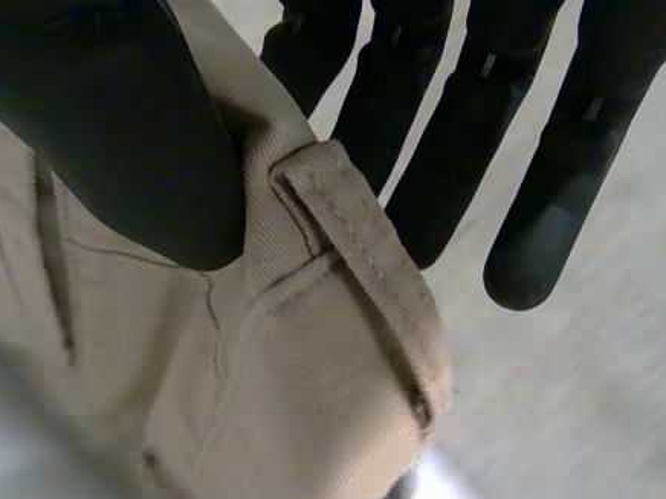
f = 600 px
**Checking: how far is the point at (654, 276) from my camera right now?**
50.2 cm

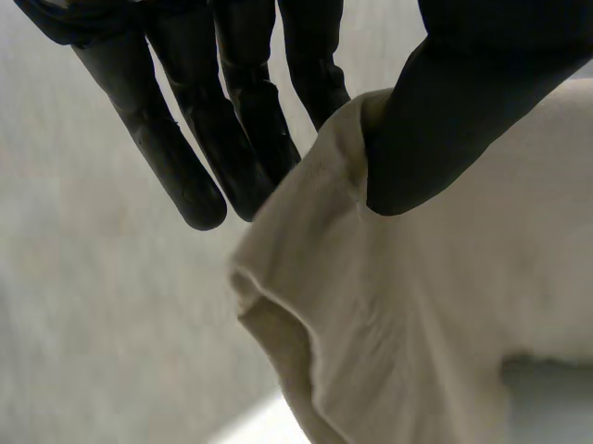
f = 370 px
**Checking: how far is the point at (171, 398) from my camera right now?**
60.4 cm

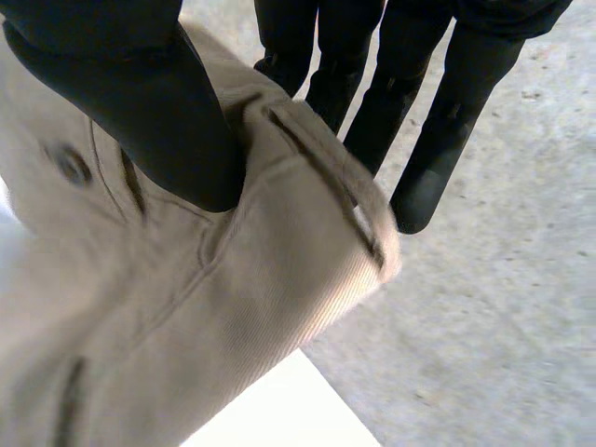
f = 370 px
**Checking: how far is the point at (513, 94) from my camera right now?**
56.2 cm

